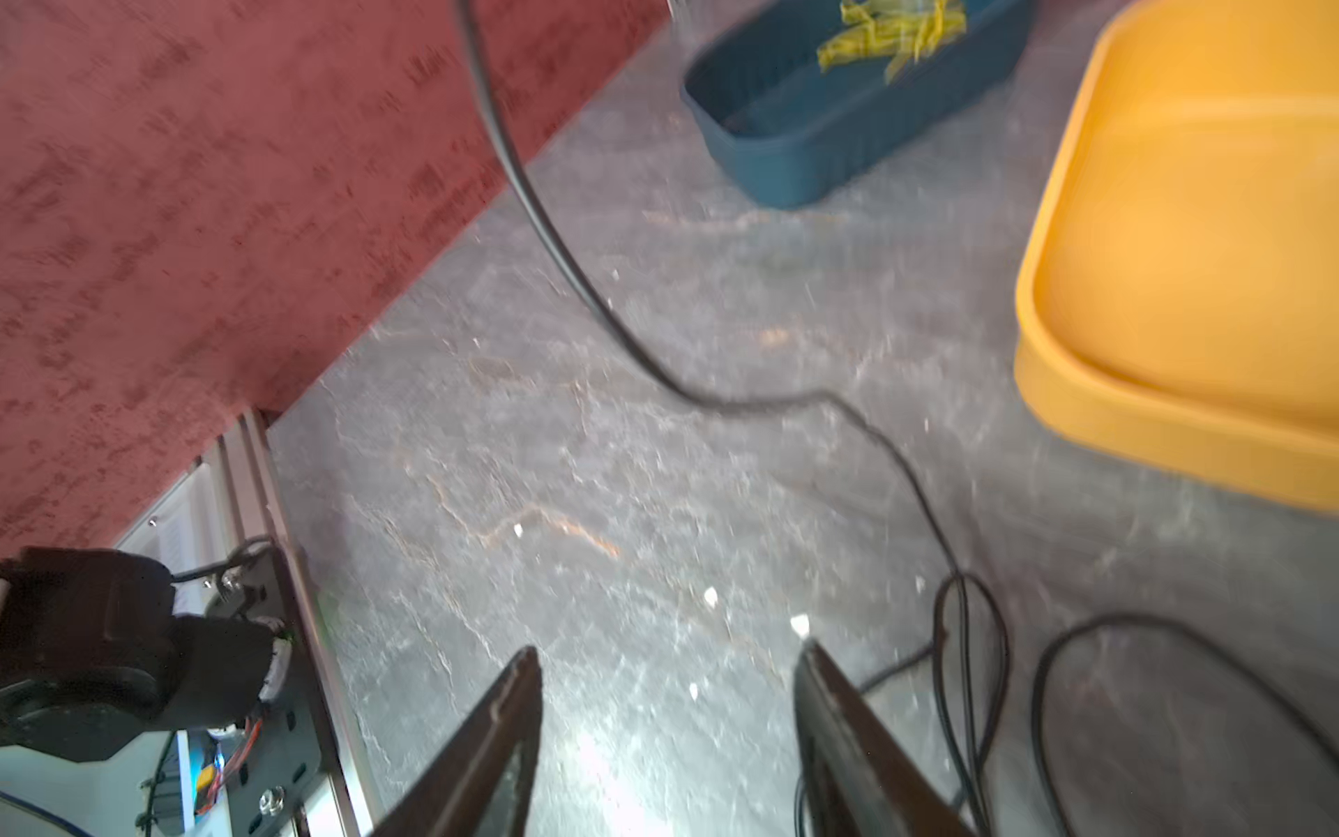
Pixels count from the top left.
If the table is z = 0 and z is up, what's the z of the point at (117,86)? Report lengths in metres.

0.229 m

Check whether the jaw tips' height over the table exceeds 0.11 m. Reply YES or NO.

YES

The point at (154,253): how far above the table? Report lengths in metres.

0.144 m

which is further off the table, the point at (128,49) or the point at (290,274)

The point at (128,49)

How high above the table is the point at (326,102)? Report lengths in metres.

0.141 m

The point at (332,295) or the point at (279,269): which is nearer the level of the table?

The point at (332,295)

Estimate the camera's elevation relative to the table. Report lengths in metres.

0.266 m

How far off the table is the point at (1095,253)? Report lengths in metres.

0.000 m

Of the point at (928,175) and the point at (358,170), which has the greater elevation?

The point at (358,170)

